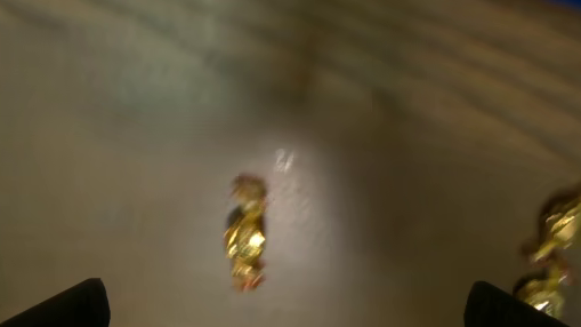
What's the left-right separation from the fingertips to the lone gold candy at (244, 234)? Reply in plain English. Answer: The lateral move that lines the hand up with the lone gold candy at (244, 234) is 2.7 centimetres left.
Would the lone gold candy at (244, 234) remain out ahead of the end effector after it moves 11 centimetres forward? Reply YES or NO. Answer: NO
